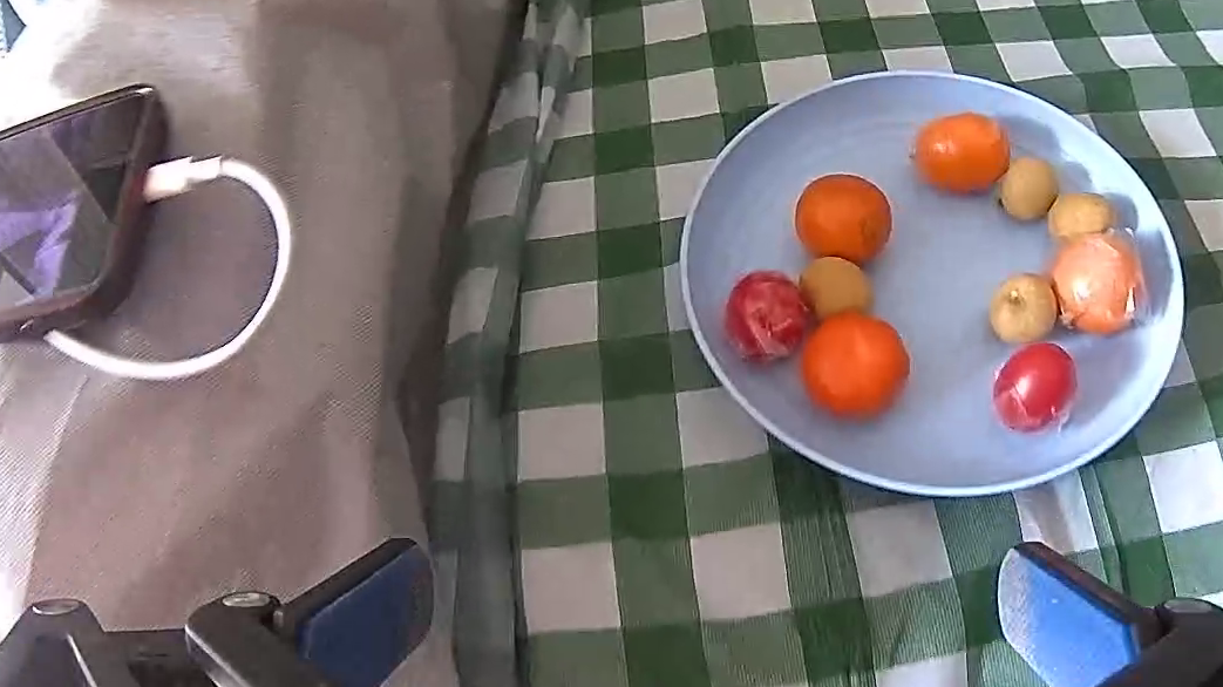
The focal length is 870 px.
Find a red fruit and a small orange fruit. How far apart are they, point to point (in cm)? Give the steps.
Red fruit: pixel (769, 314), depth ≈ 31.3 cm
Small orange fruit: pixel (841, 213), depth ≈ 33.1 cm
Difference across the image ≈ 4.9 cm
Depth difference = 33.1 − 31.3 = 1.8 cm
Total distance = √(difference across the image² + depth difference²) = √(4.9² + 1.8²) = 5.2 cm
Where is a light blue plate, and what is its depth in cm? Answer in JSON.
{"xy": [938, 272], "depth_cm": 34.4}
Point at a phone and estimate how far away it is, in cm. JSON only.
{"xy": [14, 236], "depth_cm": 18.8}
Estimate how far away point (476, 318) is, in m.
0.33
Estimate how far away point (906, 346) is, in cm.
33.0
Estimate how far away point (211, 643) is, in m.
0.08
